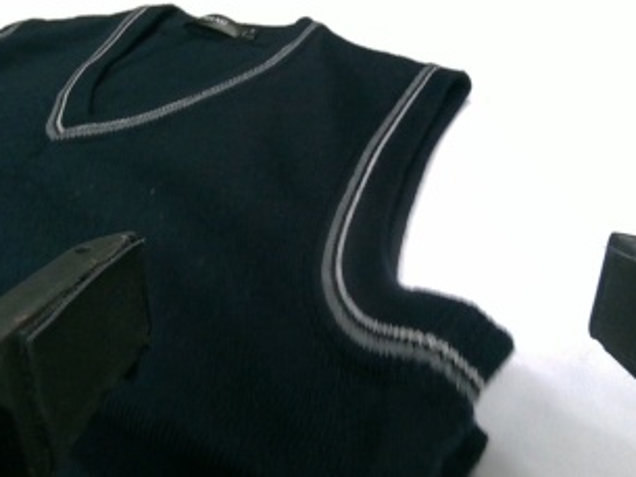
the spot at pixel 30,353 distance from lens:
62 mm
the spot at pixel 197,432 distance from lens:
143 mm
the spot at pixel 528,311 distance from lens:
151 mm
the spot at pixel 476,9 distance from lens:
329 mm
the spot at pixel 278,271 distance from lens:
177 mm
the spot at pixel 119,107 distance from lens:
266 mm
